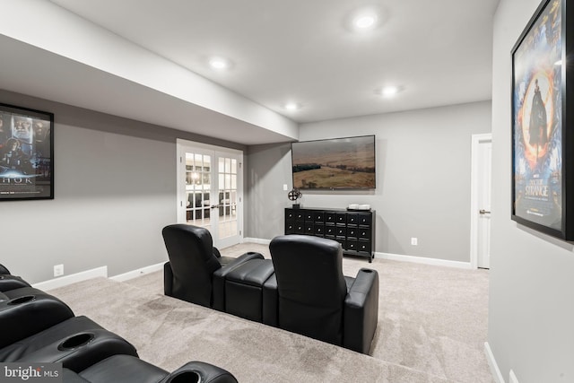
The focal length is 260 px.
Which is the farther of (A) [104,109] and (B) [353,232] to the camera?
(B) [353,232]

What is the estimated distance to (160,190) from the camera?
13.2 feet

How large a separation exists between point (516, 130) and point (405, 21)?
4.15 feet

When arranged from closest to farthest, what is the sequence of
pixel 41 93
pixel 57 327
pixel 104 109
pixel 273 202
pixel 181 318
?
pixel 57 327, pixel 181 318, pixel 41 93, pixel 104 109, pixel 273 202

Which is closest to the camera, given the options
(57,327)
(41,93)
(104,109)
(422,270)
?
(57,327)

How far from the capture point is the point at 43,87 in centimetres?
245

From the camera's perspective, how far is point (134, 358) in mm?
1085

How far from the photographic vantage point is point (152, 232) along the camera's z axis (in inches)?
154

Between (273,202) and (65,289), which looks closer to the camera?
(65,289)

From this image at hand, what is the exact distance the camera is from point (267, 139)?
5.28 metres

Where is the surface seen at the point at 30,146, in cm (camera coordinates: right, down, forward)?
(-266, -47, 268)

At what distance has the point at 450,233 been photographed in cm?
410

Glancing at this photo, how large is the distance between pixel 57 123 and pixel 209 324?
2.80 meters

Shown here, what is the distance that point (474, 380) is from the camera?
1.73 metres

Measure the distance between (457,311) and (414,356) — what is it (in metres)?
1.07

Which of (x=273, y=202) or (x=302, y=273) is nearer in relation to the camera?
(x=302, y=273)

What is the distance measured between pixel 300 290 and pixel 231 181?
161 inches

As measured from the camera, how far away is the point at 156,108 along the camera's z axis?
3090 millimetres

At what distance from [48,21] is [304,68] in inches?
84.6

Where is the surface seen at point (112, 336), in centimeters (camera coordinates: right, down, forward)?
(-80, 67, 118)

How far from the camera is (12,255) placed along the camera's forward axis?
257 centimetres

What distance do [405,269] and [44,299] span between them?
4127 millimetres

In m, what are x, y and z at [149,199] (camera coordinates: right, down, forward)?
(-2.07, 0.12, 3.88)
